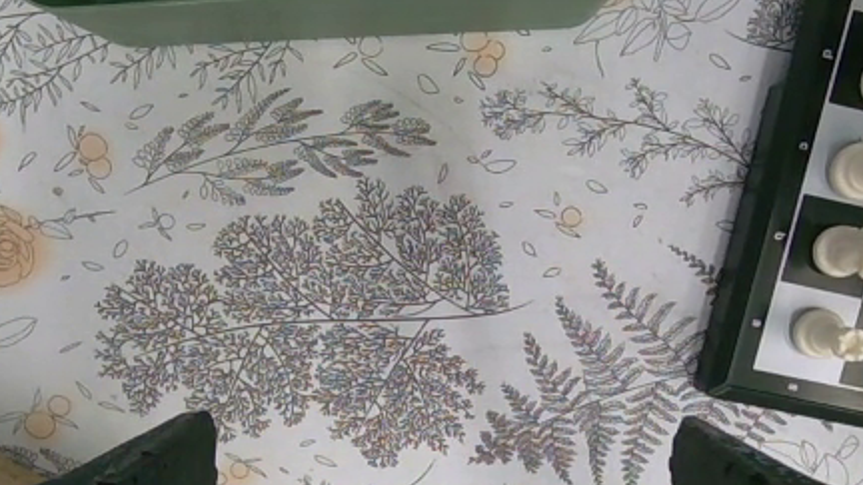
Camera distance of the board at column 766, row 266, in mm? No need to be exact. Estimated at 276 mm.
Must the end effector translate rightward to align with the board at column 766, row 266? yes
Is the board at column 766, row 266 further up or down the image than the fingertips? The board at column 766, row 266 is further up in the image.
